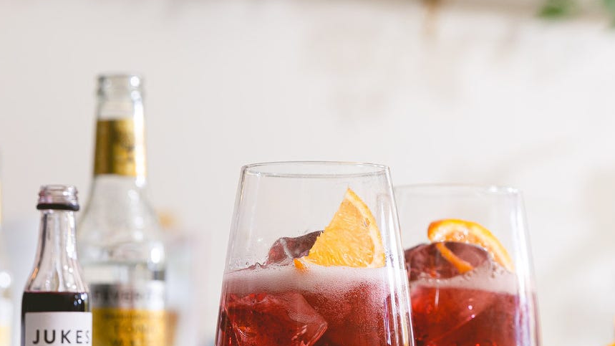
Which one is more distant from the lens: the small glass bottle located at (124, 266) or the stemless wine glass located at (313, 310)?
small glass bottle
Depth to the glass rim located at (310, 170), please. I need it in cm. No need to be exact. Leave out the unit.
63
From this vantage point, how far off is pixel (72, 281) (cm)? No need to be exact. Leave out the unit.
68
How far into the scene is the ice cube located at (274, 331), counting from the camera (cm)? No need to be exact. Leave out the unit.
61
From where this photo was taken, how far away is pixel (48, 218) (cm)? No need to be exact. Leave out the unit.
70
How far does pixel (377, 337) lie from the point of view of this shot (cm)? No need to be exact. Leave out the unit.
62
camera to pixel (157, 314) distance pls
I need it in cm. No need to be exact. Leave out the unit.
82
